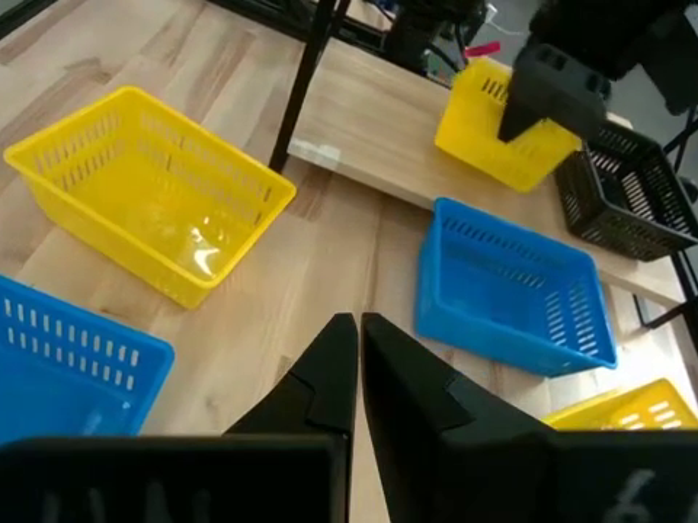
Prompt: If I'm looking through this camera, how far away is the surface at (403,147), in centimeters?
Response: 43.8cm

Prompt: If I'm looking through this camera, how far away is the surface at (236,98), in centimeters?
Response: 45.7cm

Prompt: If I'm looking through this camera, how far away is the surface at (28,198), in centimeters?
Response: 31.4cm

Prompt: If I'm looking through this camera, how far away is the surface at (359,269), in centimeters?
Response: 38.7cm

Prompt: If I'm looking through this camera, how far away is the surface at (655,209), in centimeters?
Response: 47.5cm

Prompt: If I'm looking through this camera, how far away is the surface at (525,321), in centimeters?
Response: 41.9cm

